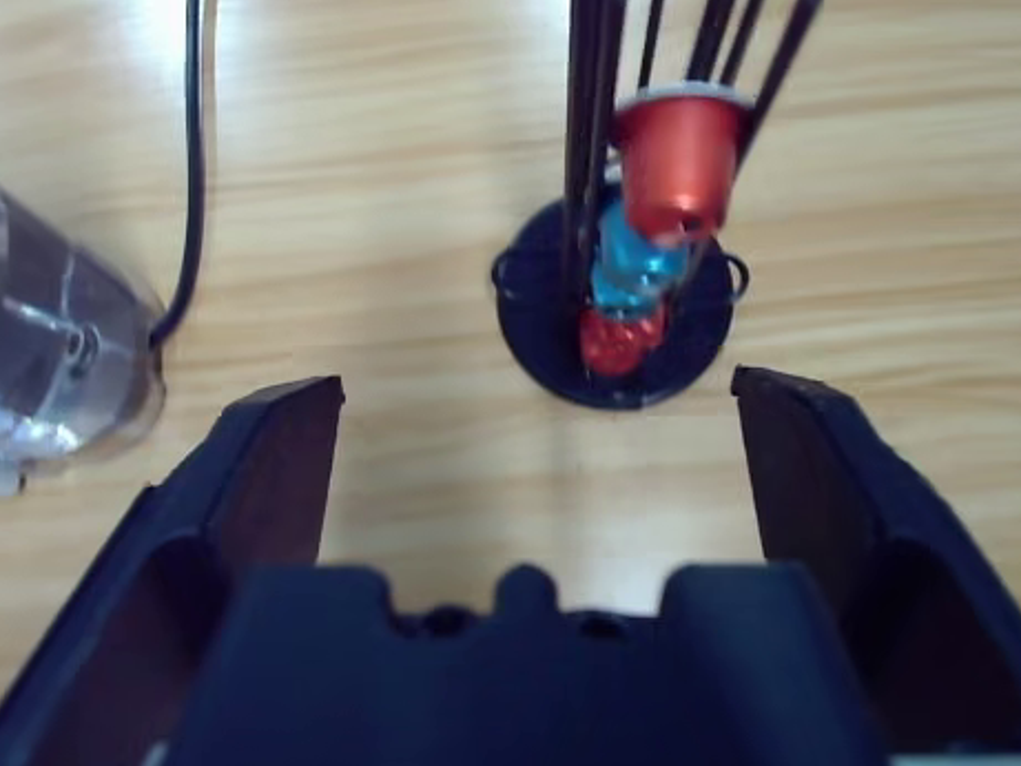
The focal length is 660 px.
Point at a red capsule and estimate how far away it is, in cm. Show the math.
Pixel: (678, 136)
Edge pixels: (674, 87), (701, 240)
Size in the image = sqrt((701 - 674)^2 + (240 - 87)^2) = 155 px
Real size ≈ 3.5 cm
Distance from the camera = focal length * real size / size in the image = 660 * 3.5 / 155 = 14.9 cm
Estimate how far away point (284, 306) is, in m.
0.317
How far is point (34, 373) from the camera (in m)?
0.233
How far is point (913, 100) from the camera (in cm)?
32.8
